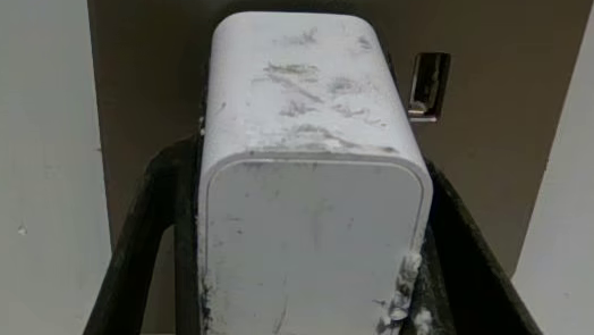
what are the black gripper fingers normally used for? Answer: grabbing and holding things
Camera distance of the point at (145, 89) in centimeters? A rough figure will do. Don't use digits. Answer: fourteen centimetres
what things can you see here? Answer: a scuffed white block-shaped object, black gripper fingers, a brownish panel with a small slot, and pale surfaces on both sides.
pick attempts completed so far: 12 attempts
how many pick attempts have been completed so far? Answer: 12 attempts
Looking at this photo, what's the depth of the scuffed white adapter near (312, 235) in centimeters? A rough figure will do. Don't use digits. Answer: ten centimetres
The point at (251, 204) nearer to the lens than the point near (522, 42)? Write 1 for yes and 0 for no. Answer: 1
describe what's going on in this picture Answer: a black gripper is around a scuffed white block with rounded corners, in front of a brownish panel with a small rectangular slot.
